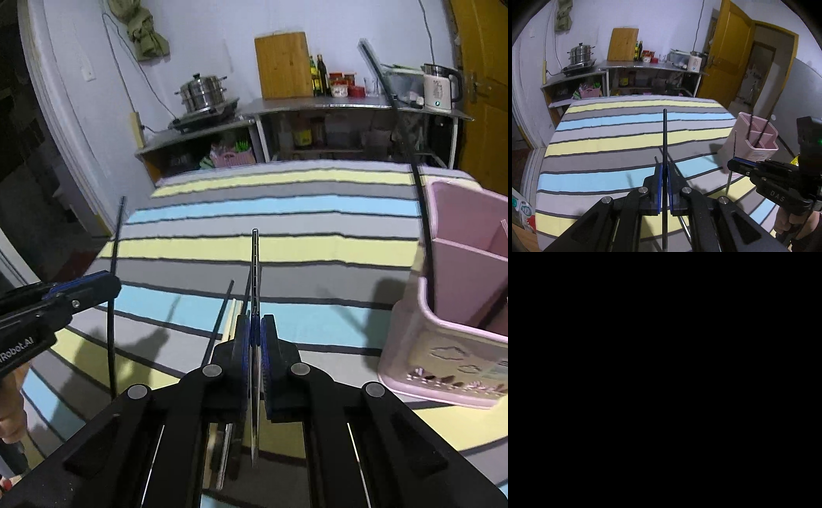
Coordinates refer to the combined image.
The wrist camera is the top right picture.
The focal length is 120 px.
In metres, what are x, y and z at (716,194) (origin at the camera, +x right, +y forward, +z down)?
(0.116, 0.229, 0.133)

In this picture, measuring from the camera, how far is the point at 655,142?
0.317 meters

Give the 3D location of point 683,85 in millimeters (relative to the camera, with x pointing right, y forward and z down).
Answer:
(256, 1578, -717)

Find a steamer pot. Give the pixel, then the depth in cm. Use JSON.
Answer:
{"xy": [581, 54], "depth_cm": 71.5}

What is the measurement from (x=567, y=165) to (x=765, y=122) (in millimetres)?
558

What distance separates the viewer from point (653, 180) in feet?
0.296

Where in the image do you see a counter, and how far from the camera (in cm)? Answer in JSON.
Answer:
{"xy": [651, 67], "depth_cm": 98.8}

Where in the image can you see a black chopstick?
[664,136]

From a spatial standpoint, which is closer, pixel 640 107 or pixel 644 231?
pixel 644 231

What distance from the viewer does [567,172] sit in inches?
7.63

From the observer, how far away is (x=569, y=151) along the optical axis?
233 mm

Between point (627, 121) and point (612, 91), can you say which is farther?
point (612, 91)

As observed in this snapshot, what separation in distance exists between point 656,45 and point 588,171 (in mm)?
1550

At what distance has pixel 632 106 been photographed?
1.411ft

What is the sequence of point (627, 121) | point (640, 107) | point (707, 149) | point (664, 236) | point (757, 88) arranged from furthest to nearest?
point (757, 88), point (640, 107), point (627, 121), point (707, 149), point (664, 236)

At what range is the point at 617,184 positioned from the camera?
0.214 metres

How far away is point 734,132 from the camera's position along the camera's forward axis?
0.869ft

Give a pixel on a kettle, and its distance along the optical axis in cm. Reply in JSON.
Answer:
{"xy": [695, 63], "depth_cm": 108.0}

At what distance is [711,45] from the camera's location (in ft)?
3.458

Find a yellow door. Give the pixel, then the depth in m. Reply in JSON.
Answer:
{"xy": [729, 58], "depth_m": 1.218}

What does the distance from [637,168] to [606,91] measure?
1028 mm

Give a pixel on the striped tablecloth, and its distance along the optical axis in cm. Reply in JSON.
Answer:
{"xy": [608, 139], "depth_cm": 29.2}

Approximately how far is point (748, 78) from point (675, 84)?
2.833m
